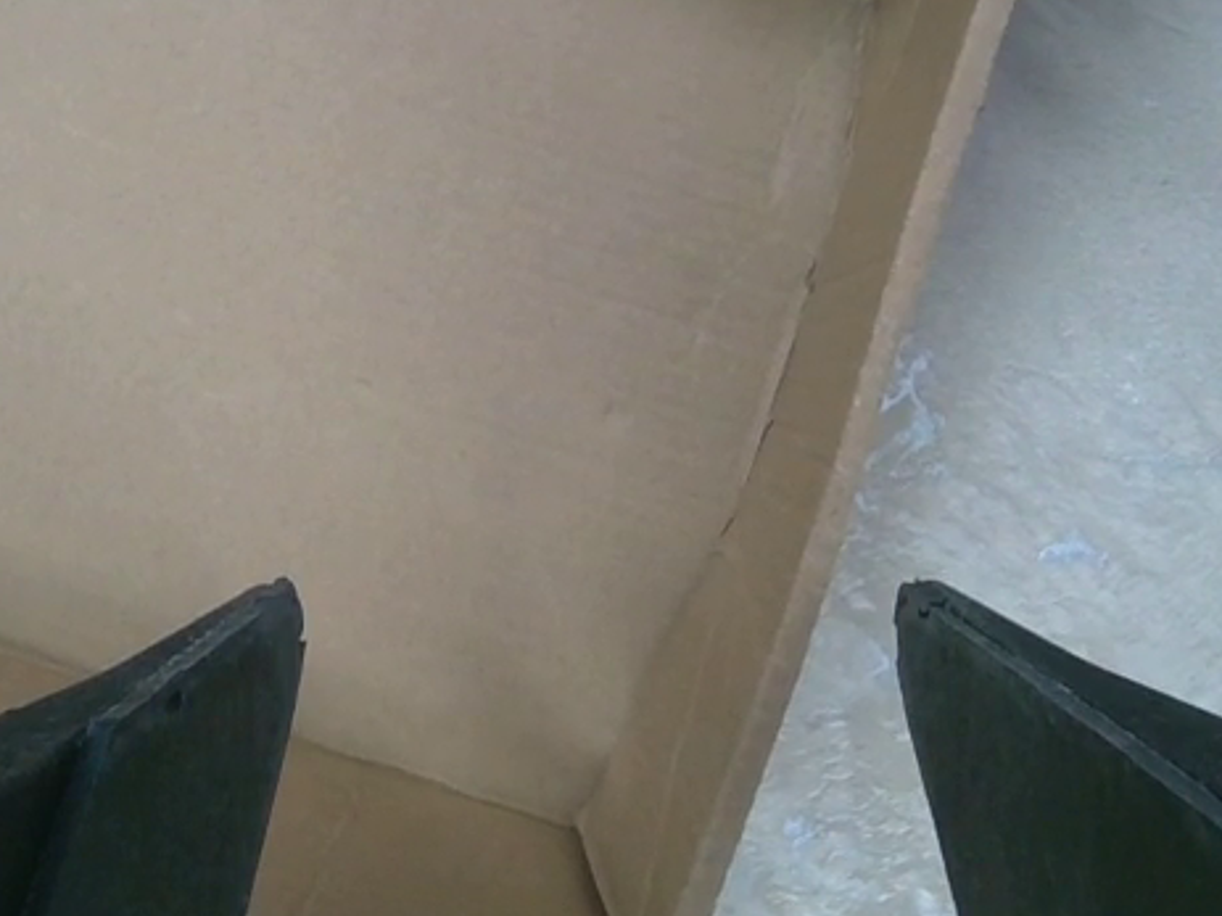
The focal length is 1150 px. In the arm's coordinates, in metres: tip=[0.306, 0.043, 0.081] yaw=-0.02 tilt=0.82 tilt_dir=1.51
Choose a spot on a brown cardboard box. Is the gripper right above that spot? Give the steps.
Brown cardboard box: pixel (217, 172)
Going straight down, the gripper lands at: (589, 512)
Error right in the image: about -0.071 m
Error up in the image: about 0.065 m
Image right, in the arm's axes = (cos(yaw), sin(yaw)) = (cos(-0.02), sin(-0.02)) = (1.000, -0.020)
Image up, in the arm's axes = (-sin(yaw), cos(yaw)) = (0.020, 1.000)
Move = error right * image right + error up * image up = -0.071 * (1.000, -0.020) + 0.065 * (0.020, 1.000) = (-0.070, 0.066) m
Goal = tip + move = (0.306, 0.043) + (-0.070, 0.066) = (0.236, 0.109) m
Length of the move = sqrt((-0.070)^2 + 0.066^2) = 0.096 m
Lined up (within 0.02 m)? 0.096 >= 0.02, so no
